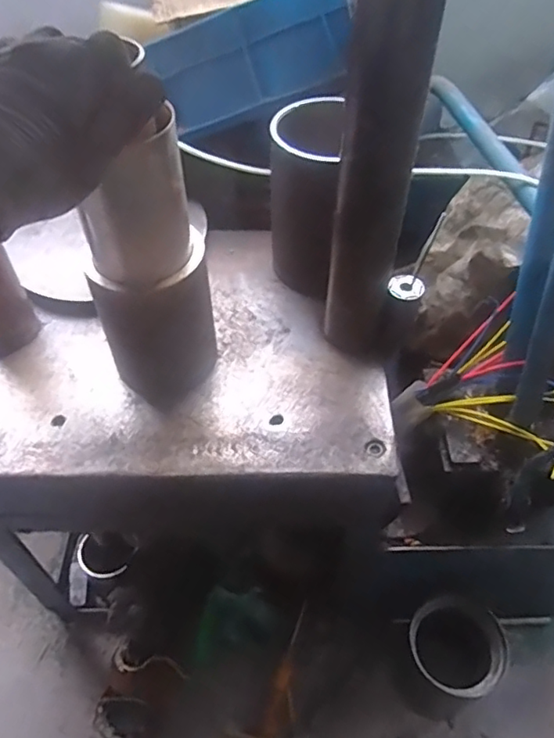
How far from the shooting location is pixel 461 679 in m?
0.727

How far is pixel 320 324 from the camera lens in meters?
0.673

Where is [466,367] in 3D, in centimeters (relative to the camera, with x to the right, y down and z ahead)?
(23.0, -0.1, 69.4)

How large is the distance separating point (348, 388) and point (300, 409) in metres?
0.059

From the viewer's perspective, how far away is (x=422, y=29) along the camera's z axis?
15.98 inches

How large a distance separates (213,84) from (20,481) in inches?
20.64

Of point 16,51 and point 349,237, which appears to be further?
point 349,237

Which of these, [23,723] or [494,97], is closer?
[23,723]

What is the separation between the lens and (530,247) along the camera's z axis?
0.564 m

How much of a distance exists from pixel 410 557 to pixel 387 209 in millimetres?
556

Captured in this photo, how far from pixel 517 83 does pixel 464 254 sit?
0.560 meters

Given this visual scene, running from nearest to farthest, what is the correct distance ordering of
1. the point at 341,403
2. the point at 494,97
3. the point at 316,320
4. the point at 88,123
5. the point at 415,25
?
the point at 88,123 < the point at 415,25 < the point at 341,403 < the point at 316,320 < the point at 494,97

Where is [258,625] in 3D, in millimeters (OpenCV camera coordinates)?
(-26, 364, 811)

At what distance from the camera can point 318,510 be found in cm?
65.7

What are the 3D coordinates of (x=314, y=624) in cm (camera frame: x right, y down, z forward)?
(5.5, 37.8, 84.7)

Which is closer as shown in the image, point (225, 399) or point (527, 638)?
point (225, 399)

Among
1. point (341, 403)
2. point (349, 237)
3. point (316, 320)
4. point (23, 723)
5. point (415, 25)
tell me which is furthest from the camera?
point (23, 723)

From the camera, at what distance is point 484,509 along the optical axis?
0.668 metres

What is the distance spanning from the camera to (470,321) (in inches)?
28.84

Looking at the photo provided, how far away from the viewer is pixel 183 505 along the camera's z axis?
63.6 centimetres

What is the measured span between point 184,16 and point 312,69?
0.576 ft

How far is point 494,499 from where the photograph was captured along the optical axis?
0.659 metres

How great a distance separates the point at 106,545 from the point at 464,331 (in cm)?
61.0
